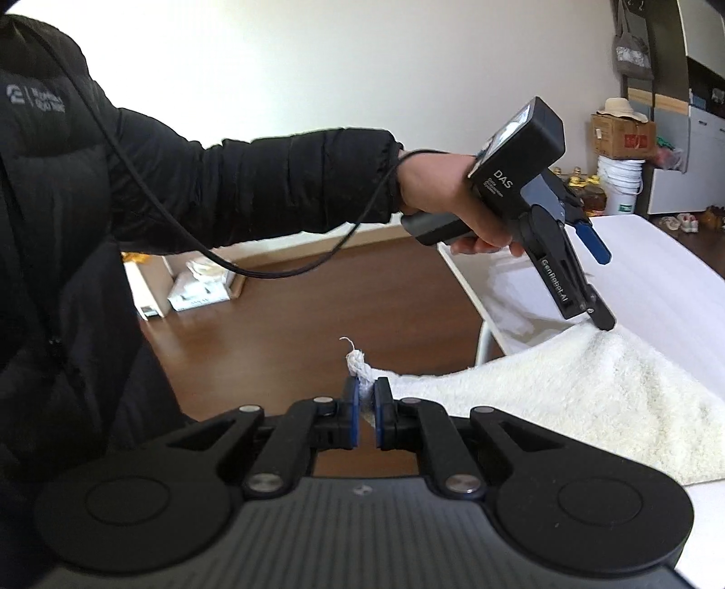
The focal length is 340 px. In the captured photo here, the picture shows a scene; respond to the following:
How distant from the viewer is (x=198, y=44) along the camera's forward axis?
3.691 ft

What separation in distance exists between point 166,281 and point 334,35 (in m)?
1.643

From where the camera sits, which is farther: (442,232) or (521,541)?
(442,232)

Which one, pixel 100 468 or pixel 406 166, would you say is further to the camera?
pixel 406 166

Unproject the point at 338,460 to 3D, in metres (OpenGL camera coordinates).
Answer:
(-0.073, -0.437, -0.897)

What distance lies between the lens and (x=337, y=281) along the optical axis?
1638 millimetres

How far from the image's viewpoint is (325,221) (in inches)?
12.37

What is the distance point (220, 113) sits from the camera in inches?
54.26

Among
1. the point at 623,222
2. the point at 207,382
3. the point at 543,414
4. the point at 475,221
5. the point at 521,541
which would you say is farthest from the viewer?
the point at 207,382

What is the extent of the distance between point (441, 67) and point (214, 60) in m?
1.127

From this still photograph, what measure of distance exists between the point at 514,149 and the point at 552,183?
0.324 feet

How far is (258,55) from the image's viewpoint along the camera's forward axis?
1.224 metres

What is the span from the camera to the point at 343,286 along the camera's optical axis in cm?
159.8

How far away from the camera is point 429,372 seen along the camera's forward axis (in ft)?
3.577

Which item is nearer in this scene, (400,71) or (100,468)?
(100,468)

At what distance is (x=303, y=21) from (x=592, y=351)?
1.729m

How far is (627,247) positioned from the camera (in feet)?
1.153

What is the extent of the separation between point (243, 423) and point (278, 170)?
0.854 ft

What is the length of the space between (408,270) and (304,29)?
1.317 metres

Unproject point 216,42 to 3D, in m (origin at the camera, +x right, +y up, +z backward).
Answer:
(-0.717, 1.293, -1.143)

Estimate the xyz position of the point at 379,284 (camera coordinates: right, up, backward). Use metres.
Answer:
(0.072, 0.108, -1.557)

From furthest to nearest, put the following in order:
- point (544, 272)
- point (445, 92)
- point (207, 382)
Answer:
point (445, 92) → point (207, 382) → point (544, 272)

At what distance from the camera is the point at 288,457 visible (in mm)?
62
